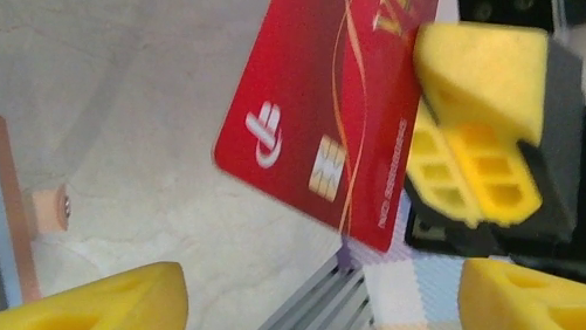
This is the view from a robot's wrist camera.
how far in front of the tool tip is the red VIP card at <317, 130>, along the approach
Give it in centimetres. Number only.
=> 1.0
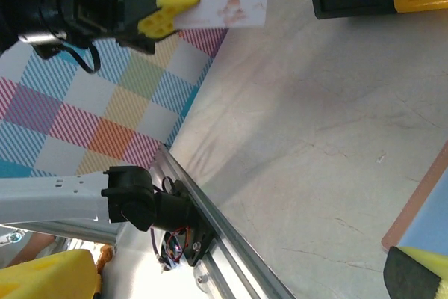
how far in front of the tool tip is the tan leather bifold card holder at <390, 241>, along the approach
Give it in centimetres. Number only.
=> 11.8
